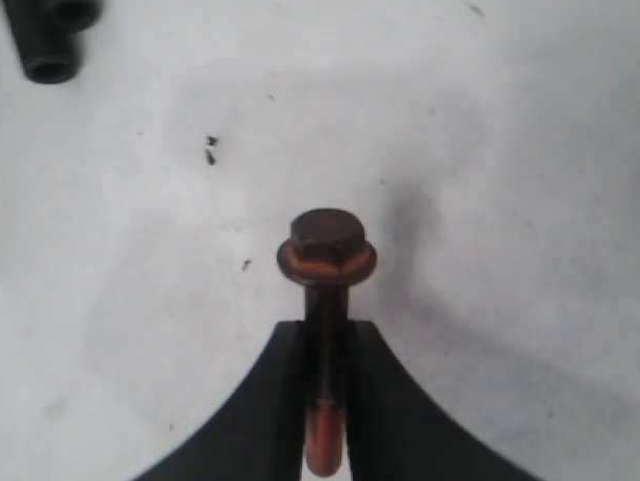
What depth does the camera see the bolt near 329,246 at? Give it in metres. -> Roughly 0.094 metres.
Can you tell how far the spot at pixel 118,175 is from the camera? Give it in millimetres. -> 178 millimetres, roughly.
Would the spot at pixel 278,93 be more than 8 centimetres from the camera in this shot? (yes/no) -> Yes
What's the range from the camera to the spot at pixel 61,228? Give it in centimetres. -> The spot at pixel 61,228 sits about 19.2 centimetres away.
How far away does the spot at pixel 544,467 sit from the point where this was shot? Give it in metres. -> 0.124 metres.
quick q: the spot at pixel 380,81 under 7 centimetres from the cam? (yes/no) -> No
